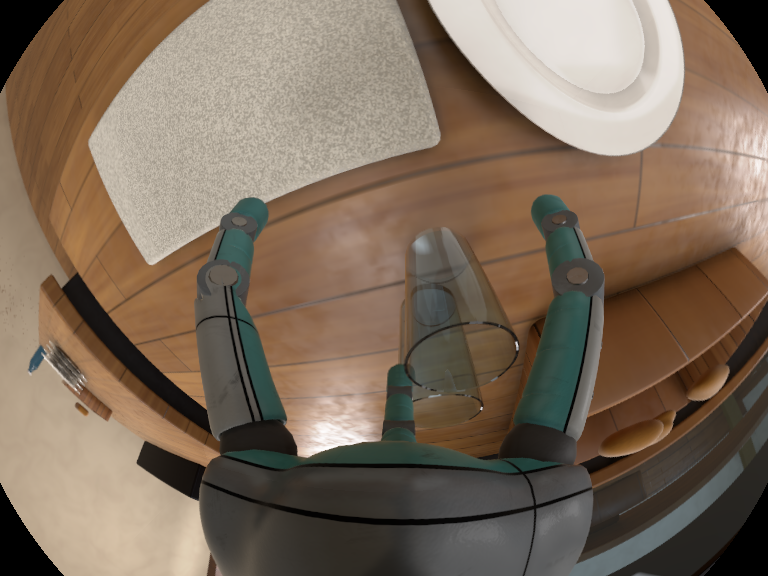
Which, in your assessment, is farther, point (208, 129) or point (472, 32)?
point (208, 129)

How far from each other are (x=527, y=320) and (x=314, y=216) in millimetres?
270

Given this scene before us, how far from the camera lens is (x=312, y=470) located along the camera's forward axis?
0.03 metres

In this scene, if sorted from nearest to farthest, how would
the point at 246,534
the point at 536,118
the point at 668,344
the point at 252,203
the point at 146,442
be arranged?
the point at 246,534, the point at 252,203, the point at 536,118, the point at 668,344, the point at 146,442

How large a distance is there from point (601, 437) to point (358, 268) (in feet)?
2.31

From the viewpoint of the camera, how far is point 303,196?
0.673ft

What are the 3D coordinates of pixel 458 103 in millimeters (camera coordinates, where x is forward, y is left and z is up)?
(154, -55, 137)

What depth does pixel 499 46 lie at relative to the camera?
0.11 metres

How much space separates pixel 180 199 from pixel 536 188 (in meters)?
0.33

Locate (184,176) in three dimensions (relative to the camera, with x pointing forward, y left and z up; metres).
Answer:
(0.170, 0.179, 0.100)

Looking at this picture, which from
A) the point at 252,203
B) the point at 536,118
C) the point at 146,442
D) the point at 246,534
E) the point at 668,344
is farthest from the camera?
the point at 146,442

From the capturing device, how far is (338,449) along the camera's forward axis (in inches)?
1.25

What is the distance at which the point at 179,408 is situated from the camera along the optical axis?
0.67m

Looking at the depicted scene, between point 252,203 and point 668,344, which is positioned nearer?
point 252,203

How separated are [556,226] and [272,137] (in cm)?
18.8

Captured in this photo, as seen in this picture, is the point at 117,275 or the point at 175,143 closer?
the point at 175,143

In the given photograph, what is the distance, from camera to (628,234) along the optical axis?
202 mm

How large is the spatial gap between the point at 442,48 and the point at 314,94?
99 mm

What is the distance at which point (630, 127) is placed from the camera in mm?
120

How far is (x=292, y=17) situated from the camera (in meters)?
0.10

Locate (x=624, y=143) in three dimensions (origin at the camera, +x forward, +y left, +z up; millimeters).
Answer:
(130, -209, 125)

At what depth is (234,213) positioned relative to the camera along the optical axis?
0.308 ft

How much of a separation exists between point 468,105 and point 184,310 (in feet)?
1.38
